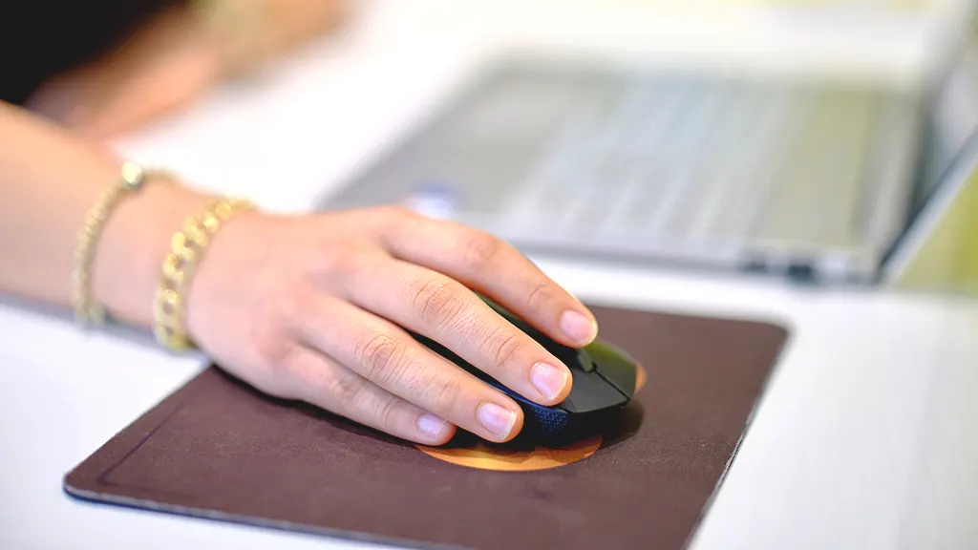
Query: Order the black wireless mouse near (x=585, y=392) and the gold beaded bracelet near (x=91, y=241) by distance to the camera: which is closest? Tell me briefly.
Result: The black wireless mouse, by the look of it.
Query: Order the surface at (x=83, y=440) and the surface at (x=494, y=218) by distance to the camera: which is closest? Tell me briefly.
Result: The surface at (x=83, y=440), by the look of it.
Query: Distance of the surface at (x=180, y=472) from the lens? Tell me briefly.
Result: 0.530 meters.
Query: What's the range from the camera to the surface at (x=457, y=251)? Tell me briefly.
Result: I'd say 0.571 meters.
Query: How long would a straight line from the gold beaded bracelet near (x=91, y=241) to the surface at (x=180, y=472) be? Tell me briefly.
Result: 0.145 meters or so.
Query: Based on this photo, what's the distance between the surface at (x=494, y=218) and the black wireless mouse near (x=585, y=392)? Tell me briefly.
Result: The distance is about 0.194 meters.
